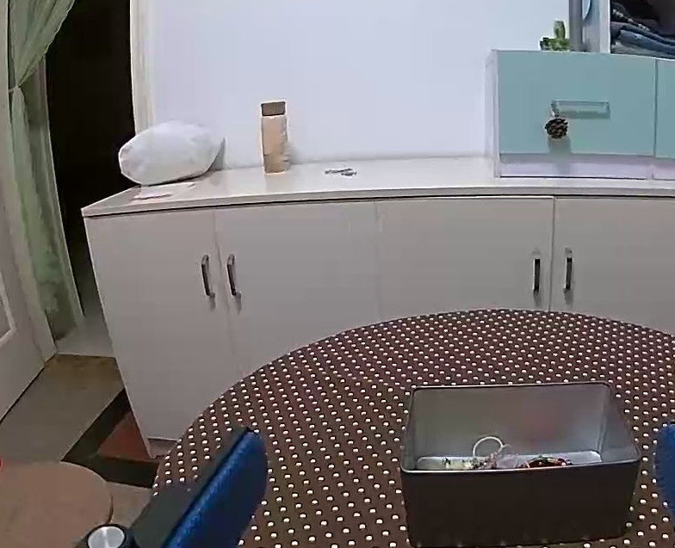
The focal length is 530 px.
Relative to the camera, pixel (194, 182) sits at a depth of 4.8 feet.
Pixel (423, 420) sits 1.2 feet from the camera.
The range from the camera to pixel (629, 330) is 1.7 feet.
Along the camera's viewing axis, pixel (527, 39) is 4.3 feet out.
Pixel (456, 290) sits 3.7 feet from the camera.
